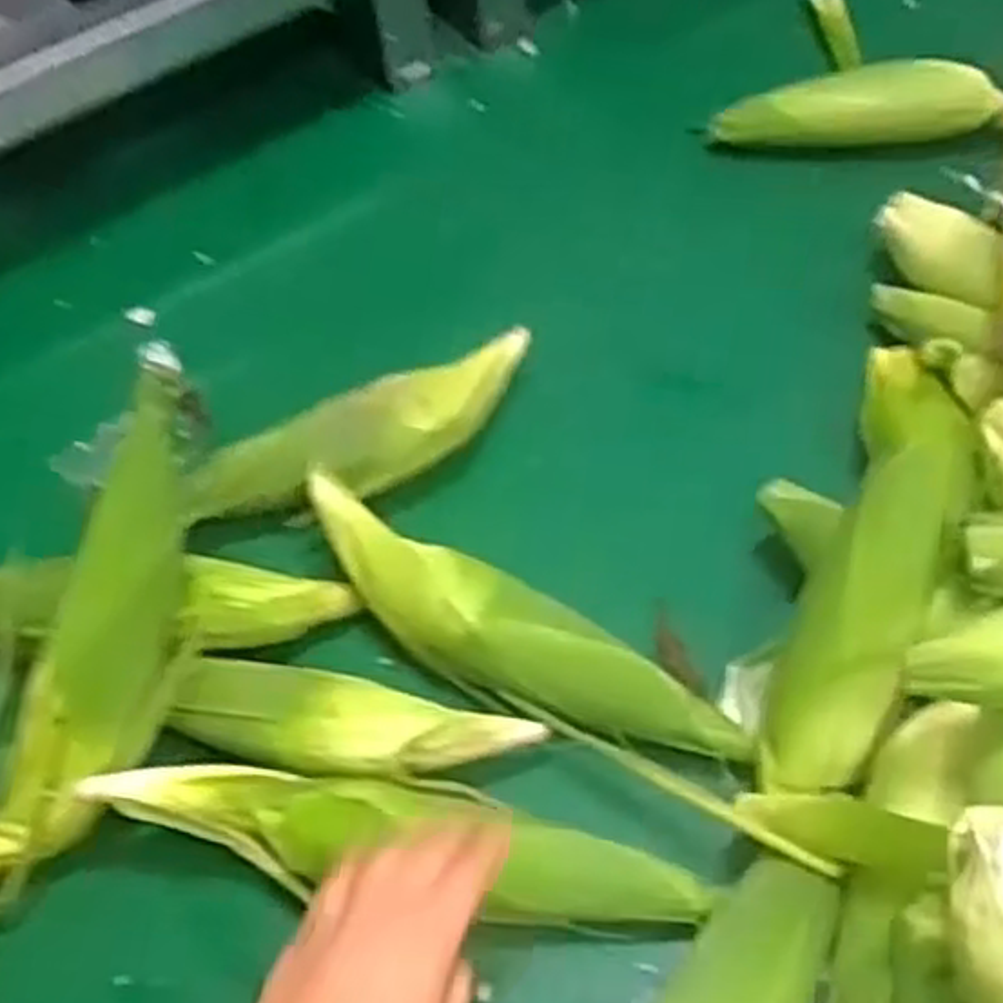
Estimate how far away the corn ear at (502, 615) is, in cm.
75.9
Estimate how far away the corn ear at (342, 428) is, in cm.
86.3
